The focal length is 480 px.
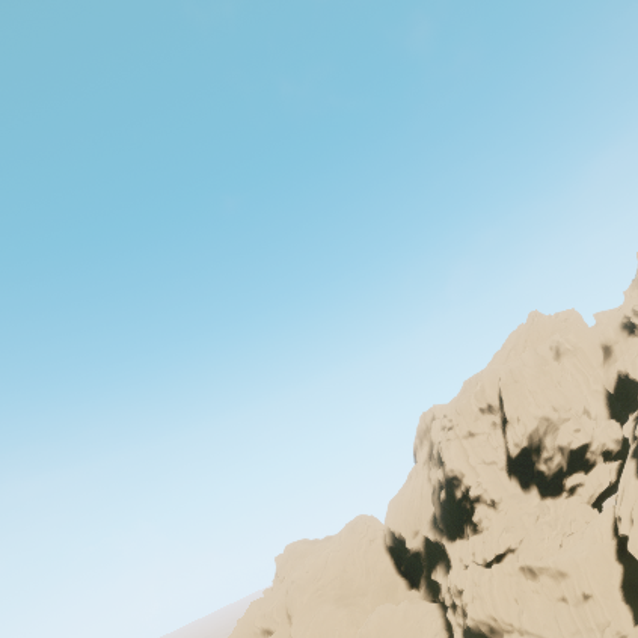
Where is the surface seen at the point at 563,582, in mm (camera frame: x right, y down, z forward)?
(27101, 29569, 50075)

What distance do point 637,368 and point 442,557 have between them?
37.0 m

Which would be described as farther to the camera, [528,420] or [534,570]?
[528,420]

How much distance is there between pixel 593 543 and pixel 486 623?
1542 centimetres

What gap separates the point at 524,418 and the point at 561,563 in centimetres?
1681

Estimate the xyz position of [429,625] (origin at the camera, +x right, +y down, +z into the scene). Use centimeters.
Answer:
(1576, 4414, 6410)

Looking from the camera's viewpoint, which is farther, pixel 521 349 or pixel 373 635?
pixel 521 349

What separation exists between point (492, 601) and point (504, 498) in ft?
40.4

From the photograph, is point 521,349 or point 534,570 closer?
point 534,570

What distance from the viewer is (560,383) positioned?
63.9 meters

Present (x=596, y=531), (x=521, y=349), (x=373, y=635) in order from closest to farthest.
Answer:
(x=596, y=531)
(x=373, y=635)
(x=521, y=349)

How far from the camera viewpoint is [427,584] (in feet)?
241

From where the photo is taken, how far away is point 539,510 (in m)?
60.6

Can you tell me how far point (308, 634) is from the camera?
71.6 metres

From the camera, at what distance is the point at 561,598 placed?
164 ft

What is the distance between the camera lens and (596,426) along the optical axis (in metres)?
64.9

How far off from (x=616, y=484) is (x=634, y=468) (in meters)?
14.2

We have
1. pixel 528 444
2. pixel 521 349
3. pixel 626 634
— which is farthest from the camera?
pixel 521 349

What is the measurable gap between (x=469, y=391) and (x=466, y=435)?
236 inches

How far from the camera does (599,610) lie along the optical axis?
154ft

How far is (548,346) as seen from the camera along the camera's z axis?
66.3 meters

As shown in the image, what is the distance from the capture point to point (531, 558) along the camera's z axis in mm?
54493

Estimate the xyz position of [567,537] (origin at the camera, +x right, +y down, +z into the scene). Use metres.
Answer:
(31.72, 28.25, 58.20)
